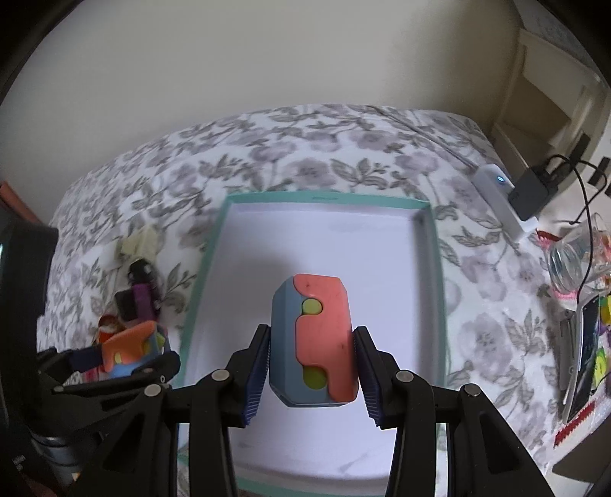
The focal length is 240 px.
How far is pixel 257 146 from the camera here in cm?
33.1

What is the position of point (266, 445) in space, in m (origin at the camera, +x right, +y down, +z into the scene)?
(-0.039, 0.160, 0.168)

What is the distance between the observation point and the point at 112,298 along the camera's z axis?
25.2 centimetres

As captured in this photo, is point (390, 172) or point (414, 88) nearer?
point (390, 172)

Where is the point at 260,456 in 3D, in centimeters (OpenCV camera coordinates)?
(-4.6, 17.3, 16.3)

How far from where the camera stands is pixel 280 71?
321mm

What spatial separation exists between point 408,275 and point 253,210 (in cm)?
18.9

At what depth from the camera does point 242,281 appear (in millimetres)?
237

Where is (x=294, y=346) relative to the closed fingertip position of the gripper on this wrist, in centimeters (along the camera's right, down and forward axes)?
(-0.8, -0.1, -2.5)

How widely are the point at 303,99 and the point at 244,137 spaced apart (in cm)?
14.5

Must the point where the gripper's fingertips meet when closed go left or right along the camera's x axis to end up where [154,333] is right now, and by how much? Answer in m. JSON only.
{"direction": "left", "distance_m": 0.117}

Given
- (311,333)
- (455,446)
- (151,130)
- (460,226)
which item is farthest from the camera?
(151,130)

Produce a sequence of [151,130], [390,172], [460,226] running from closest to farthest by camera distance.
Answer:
1. [460,226]
2. [390,172]
3. [151,130]

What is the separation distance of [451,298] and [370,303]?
0.291 feet

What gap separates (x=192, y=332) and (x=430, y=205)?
10.68 inches

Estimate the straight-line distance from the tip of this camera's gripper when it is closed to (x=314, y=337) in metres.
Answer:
0.022

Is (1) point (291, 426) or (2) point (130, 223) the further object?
(2) point (130, 223)

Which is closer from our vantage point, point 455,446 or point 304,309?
point 455,446

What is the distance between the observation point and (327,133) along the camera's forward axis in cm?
32.8

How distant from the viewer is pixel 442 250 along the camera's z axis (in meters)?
0.230

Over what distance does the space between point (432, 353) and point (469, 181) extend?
25.1cm

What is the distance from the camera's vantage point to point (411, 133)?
0.316 meters

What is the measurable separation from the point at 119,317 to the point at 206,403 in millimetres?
221

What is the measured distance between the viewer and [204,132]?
383 millimetres

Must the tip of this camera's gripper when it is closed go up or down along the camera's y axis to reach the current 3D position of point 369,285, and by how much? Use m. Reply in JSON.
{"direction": "up", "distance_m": 0.021}

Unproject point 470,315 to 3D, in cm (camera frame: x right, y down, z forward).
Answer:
(16.4, 4.7, 19.7)

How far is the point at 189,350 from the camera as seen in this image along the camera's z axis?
0.194 metres
